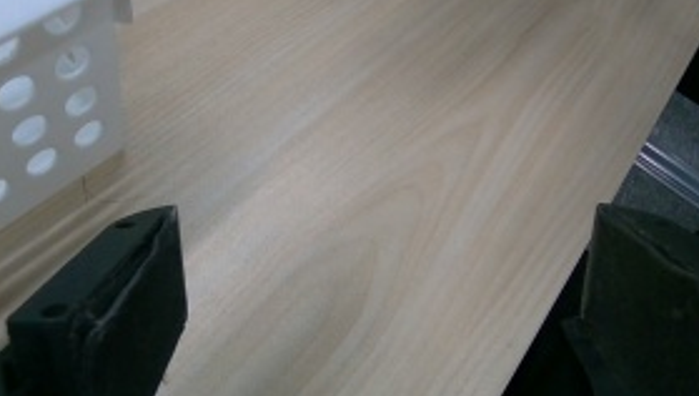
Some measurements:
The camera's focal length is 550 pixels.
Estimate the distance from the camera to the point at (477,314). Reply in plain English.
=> Approximately 18.4 centimetres.
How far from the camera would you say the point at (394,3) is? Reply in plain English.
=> 25.4 centimetres.
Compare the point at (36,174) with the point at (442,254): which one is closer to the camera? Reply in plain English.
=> Closer: the point at (36,174)
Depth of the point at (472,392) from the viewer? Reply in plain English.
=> Around 17.0 centimetres.
